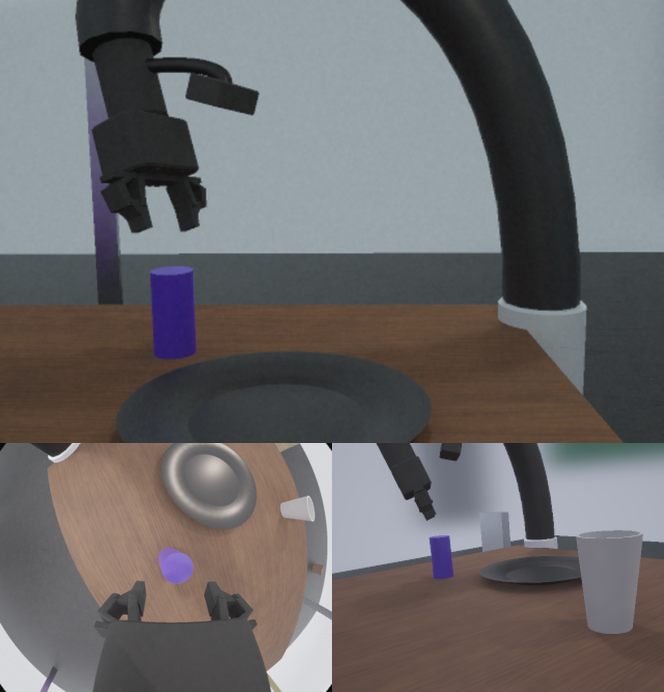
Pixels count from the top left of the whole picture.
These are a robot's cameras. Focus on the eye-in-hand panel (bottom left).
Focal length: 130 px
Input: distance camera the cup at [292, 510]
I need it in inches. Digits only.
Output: 7.3
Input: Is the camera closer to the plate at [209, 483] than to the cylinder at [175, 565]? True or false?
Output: false
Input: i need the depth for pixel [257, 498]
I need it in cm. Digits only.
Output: 21.5
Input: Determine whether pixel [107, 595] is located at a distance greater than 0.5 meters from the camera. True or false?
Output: false
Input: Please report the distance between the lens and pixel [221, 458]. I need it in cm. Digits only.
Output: 18.0
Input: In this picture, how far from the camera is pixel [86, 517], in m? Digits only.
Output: 0.188
